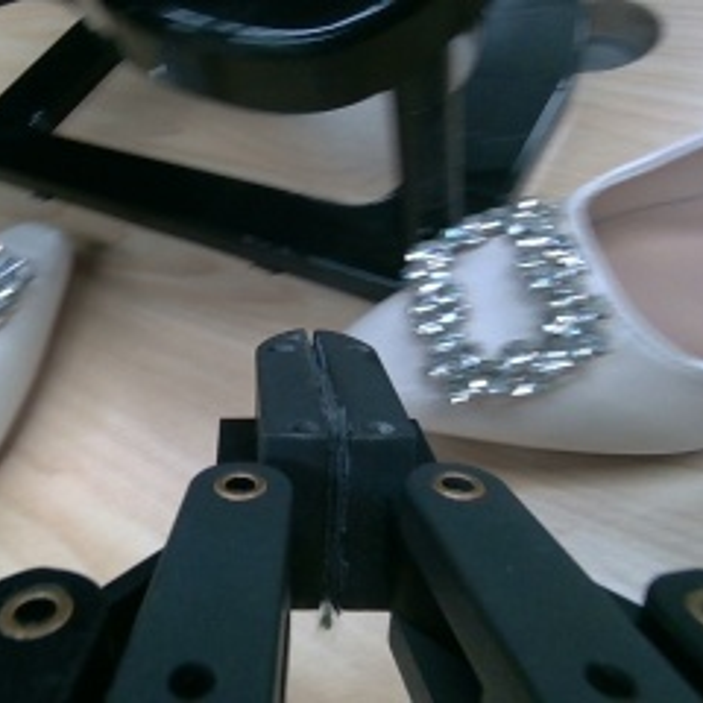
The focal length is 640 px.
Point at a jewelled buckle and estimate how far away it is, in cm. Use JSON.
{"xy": [534, 361], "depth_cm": 14.3}
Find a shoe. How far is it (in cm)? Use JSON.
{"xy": [678, 294], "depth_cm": 17.6}
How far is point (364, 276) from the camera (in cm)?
20.9
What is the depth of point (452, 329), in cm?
15.7
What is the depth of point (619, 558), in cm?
15.6
